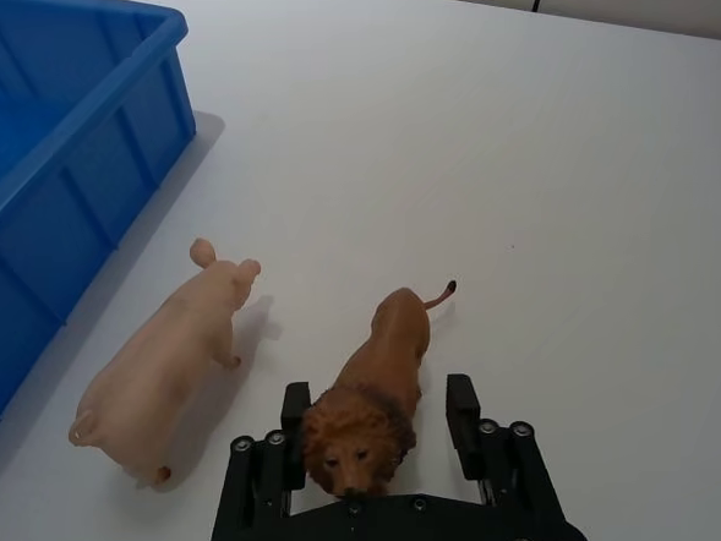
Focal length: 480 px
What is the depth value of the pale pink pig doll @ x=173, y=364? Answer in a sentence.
The distance from the camera to the pale pink pig doll @ x=173, y=364 is 16.5 centimeters.
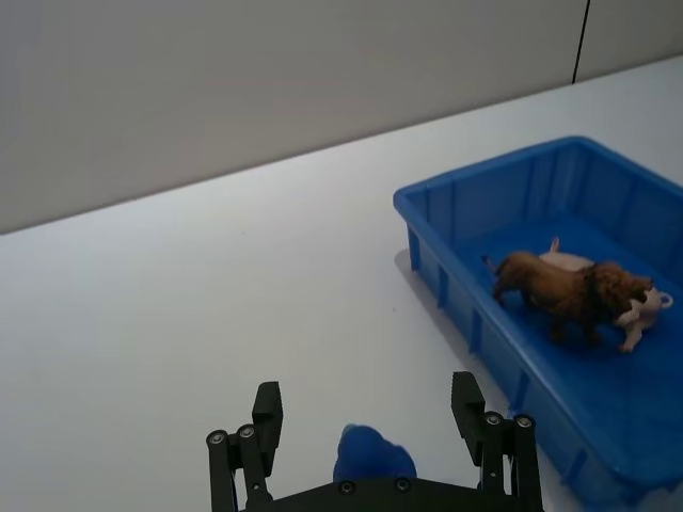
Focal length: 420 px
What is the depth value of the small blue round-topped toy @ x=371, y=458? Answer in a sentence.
The distance from the camera to the small blue round-topped toy @ x=371, y=458 is 20.0 centimeters.
